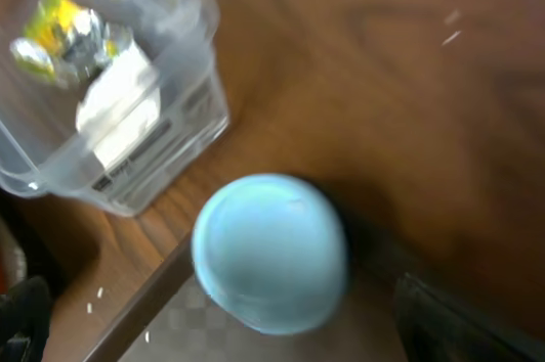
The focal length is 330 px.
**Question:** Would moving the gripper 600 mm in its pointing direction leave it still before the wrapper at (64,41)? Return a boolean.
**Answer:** false

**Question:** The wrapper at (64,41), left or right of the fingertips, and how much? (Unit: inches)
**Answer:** 5.7 in left

